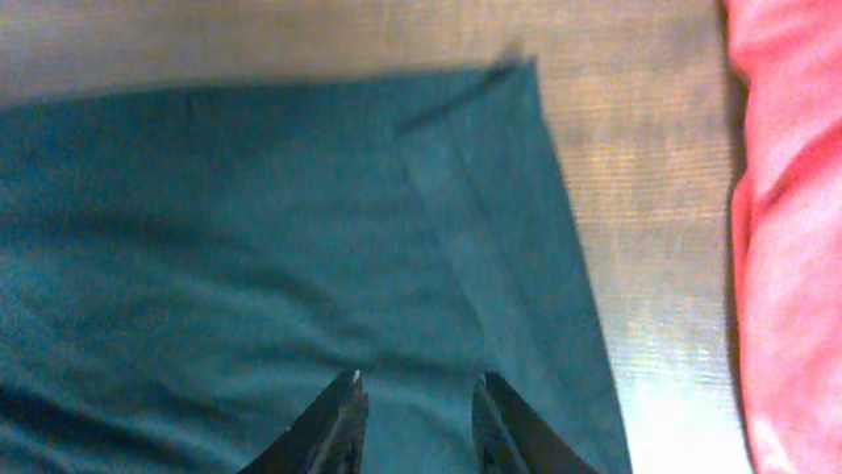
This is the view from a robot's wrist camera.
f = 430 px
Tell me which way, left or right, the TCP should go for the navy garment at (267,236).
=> It's left for the navy garment at (267,236).
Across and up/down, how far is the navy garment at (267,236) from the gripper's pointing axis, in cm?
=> The gripper should go 8.0 cm to the left and 2.3 cm down.
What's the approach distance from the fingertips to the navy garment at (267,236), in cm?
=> Close to 13.3 cm.
